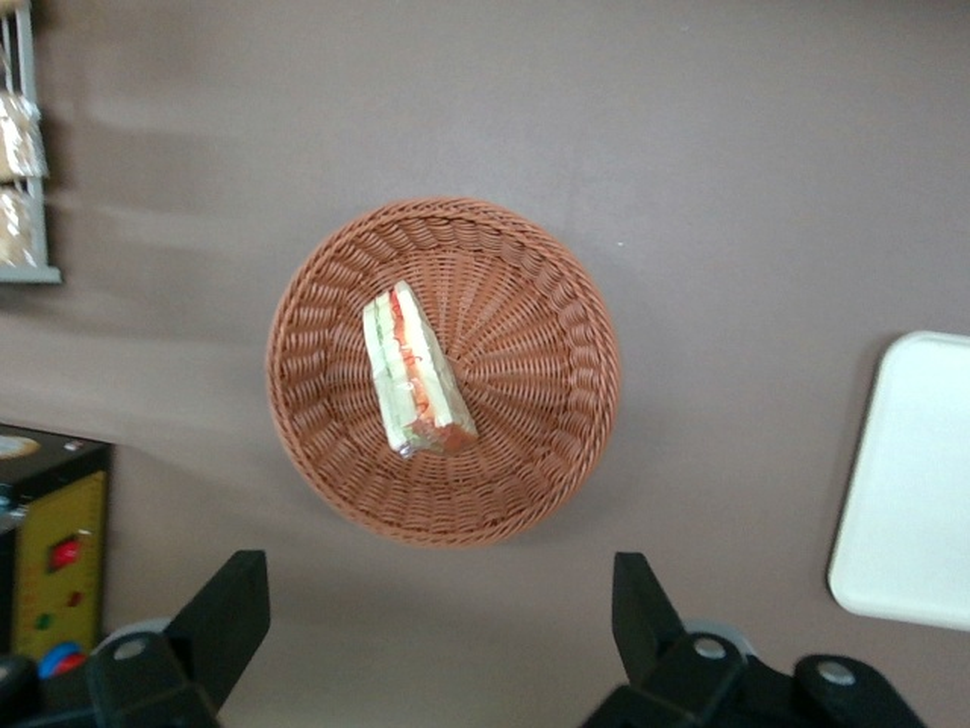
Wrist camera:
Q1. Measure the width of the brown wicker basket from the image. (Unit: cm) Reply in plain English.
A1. Looks like 29.0 cm.

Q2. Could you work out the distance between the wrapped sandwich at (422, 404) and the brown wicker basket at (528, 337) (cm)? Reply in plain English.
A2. Estimated: 13.3 cm.

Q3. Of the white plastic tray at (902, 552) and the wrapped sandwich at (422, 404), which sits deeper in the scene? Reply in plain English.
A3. The white plastic tray lies farther out.

